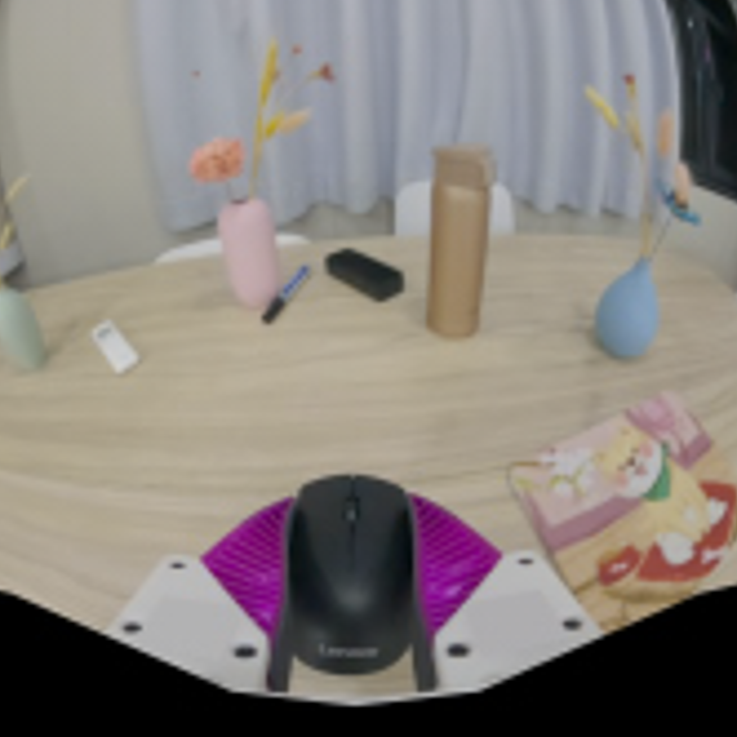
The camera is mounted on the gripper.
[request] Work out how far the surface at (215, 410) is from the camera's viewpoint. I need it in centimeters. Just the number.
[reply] 37.5
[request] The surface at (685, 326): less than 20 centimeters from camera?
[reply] no
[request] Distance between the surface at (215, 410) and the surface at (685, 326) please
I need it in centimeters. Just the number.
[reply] 68.3
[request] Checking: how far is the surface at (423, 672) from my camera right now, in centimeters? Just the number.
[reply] 6.9
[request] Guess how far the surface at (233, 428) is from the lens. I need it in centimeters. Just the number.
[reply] 35.7
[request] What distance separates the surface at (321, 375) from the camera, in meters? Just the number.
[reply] 0.414
